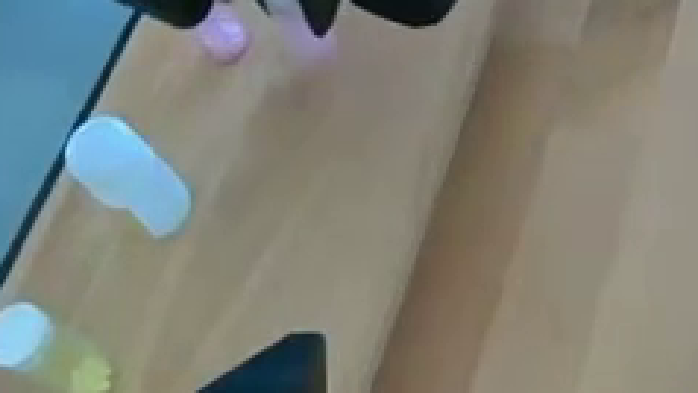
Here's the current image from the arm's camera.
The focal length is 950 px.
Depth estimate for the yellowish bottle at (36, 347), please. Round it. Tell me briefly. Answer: Around 37 cm.
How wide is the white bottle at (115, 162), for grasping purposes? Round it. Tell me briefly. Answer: 3 cm wide.
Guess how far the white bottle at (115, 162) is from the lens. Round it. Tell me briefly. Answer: 41 cm.
